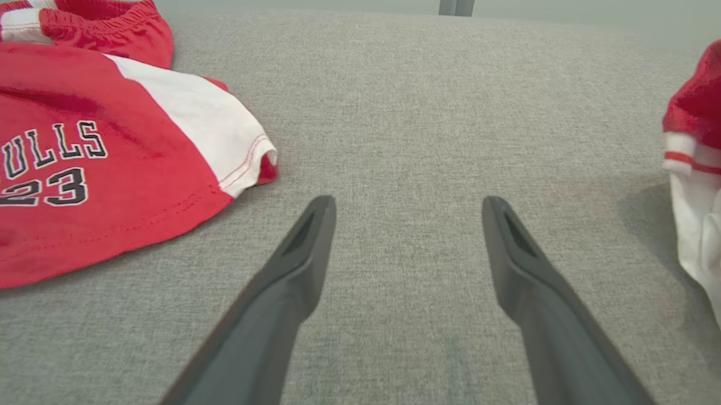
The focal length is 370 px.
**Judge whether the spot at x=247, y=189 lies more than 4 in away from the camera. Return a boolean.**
true

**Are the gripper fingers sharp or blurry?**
Blurry

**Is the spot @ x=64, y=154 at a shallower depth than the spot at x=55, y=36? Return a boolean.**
true

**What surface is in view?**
It is a flat, grey, fabric-like surface.

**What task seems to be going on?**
Handling or sorting clothes

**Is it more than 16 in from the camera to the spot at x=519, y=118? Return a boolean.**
false

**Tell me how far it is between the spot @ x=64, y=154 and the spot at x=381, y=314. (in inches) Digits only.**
7.2

